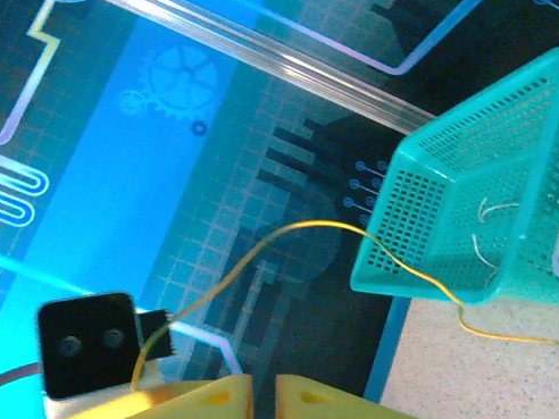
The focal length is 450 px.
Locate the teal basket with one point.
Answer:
(483, 217)

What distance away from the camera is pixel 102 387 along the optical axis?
0.177m

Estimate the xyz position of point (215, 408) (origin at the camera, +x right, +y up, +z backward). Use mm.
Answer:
(-11, -34, -74)

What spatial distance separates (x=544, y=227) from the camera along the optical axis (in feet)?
1.320

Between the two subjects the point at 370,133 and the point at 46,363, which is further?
the point at 370,133

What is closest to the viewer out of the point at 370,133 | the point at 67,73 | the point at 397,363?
the point at 397,363

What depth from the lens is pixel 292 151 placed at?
31.56 inches

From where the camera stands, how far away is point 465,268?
0.605 m

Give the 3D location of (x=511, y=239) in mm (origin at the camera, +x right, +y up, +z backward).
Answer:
(198, -26, -388)

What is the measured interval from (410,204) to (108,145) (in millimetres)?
503

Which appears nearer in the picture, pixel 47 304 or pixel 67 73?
pixel 47 304

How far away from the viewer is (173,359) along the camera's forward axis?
2.269ft

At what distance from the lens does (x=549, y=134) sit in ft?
1.327

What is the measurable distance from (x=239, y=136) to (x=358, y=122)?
0.745 feet

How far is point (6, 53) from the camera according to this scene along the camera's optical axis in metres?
0.716

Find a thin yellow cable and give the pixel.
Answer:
[319, 224]

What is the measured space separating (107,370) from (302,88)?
28.25 inches

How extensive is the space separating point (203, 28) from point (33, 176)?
0.381 m

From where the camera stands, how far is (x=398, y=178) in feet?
2.407
